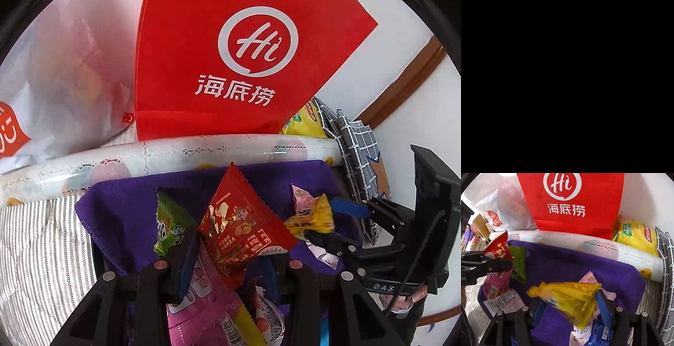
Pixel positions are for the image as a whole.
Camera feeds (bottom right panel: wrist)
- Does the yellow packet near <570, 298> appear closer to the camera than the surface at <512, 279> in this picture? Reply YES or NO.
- YES.
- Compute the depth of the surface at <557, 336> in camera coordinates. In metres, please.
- About 0.117 m from the camera.
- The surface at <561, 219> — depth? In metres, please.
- Estimated at 0.210 m.
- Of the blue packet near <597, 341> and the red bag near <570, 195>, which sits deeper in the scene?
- The red bag lies farther out.
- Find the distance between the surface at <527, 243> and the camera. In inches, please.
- That's 8.5 in.
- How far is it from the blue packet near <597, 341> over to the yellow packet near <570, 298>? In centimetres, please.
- ~7.6 cm
